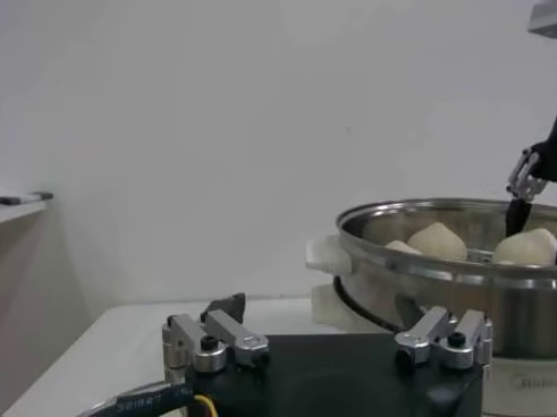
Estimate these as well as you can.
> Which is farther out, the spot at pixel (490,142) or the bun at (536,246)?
spot at pixel (490,142)
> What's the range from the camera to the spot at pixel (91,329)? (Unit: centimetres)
65.3
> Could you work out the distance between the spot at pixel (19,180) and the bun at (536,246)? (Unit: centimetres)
81.0
